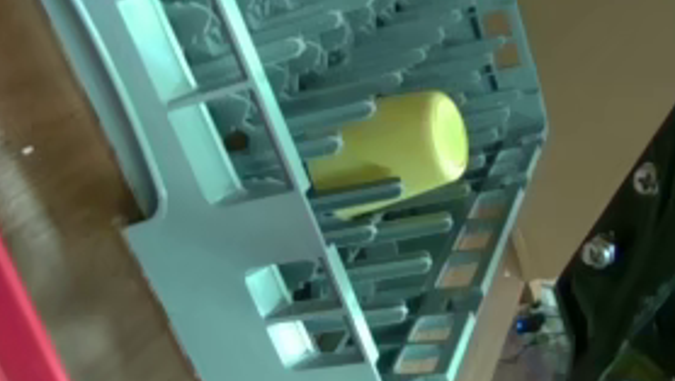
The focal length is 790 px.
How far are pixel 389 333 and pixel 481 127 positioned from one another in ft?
0.931

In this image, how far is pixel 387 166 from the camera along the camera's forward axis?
0.459 m

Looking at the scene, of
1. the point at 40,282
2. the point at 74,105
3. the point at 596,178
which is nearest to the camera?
the point at 40,282

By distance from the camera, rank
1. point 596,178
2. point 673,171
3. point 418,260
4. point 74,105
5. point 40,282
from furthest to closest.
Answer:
point 596,178 → point 418,260 → point 74,105 → point 40,282 → point 673,171

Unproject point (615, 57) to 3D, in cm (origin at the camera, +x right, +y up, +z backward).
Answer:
(27.7, 13.2, -76.5)

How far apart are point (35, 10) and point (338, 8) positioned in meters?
0.246

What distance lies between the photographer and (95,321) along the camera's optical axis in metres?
0.368

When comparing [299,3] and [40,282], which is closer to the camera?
[40,282]

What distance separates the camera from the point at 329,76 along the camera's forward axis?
0.557m

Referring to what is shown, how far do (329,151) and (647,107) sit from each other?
1.548 feet

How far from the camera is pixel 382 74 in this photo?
55.7 cm

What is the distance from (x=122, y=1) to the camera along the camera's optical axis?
13.37 inches

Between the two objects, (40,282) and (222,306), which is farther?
(222,306)

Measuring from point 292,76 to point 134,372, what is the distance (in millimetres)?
221

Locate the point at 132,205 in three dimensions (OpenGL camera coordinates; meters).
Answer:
(-0.101, -0.008, -0.400)

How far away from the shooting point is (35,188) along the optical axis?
13.84 inches

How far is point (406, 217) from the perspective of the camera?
0.566 m

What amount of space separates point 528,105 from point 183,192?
0.479 metres

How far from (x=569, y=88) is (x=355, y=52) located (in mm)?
300

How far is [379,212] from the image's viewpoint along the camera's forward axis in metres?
0.564

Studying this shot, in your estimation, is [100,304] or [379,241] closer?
[100,304]

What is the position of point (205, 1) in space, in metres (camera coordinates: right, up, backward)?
(-0.054, 0.079, -0.335)

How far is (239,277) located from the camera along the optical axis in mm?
379
